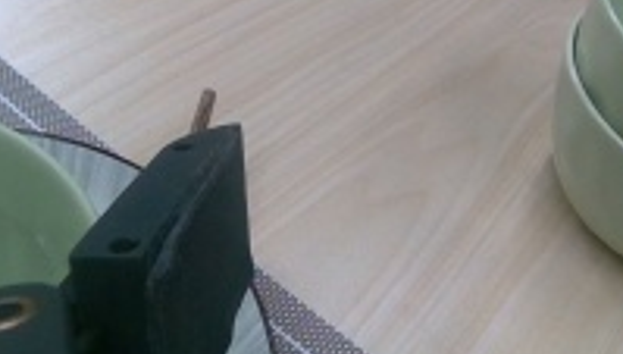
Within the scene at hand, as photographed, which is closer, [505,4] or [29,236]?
[29,236]

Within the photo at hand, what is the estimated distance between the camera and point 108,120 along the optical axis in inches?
10.47

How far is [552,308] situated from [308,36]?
0.162 metres

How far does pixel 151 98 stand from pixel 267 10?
79 millimetres

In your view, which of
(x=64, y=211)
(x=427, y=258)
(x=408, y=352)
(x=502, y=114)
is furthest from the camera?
(x=502, y=114)

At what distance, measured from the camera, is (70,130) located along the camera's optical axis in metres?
0.261

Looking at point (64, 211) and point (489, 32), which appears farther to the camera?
point (489, 32)

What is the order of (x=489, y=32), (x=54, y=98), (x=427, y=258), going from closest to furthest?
(x=427, y=258) < (x=54, y=98) < (x=489, y=32)

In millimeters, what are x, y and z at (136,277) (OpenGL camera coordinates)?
(-16, -9, -66)

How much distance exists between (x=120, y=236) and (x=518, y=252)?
20.0cm

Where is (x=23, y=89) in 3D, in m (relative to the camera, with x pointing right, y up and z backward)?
(-0.110, 0.034, -0.272)

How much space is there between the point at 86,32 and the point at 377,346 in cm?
18.3

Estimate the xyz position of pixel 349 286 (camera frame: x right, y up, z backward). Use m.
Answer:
(0.013, -0.036, -0.229)

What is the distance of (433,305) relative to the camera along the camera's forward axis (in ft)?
0.746

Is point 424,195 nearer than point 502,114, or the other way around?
point 424,195

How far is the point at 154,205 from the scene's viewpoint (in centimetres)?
7.5

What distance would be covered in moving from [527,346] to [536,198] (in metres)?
0.066

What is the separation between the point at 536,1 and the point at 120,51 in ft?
0.716

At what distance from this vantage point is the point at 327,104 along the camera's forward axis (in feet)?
0.931

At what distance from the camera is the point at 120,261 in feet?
0.216

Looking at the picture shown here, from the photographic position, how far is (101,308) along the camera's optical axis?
0.221ft

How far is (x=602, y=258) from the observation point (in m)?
0.246

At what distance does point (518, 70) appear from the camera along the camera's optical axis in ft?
1.032
